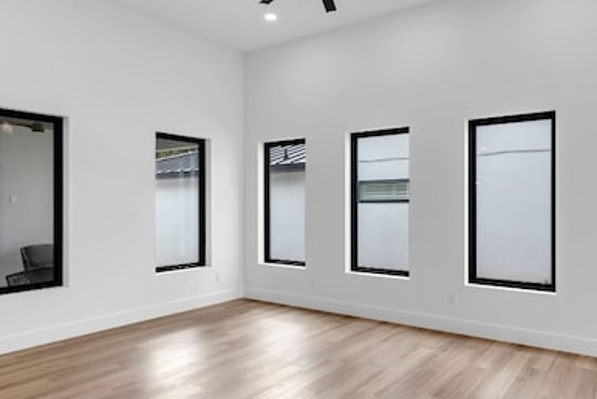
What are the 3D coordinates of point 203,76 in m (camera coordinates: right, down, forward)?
(-1.29, -1.70, 6.21)

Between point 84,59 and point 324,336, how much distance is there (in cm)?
396

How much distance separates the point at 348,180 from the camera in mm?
5779

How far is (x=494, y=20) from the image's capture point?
454 cm

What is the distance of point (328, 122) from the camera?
5874 millimetres

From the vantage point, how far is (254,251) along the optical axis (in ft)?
21.7

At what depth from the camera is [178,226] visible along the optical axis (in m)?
6.15

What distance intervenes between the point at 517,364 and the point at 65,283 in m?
4.52

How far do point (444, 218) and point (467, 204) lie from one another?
292mm

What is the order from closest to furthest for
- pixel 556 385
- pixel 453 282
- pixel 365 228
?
pixel 556 385 < pixel 453 282 < pixel 365 228

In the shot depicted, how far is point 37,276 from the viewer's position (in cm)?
481

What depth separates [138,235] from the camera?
17.8ft

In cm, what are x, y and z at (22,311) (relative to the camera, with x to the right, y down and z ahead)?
(-266, 109, 445)

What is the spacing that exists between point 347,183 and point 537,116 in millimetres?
2354

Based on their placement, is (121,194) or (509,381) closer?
(509,381)

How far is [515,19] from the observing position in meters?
4.39

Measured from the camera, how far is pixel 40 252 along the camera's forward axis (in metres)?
4.82

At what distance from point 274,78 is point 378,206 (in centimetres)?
243

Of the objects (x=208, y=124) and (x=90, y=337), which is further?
(x=208, y=124)

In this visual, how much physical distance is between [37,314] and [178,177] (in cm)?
242

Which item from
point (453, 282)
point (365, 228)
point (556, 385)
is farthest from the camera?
point (365, 228)

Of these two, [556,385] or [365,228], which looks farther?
[365,228]

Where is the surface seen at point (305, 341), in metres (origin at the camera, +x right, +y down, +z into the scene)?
(0.08, 1.46, 4.52)
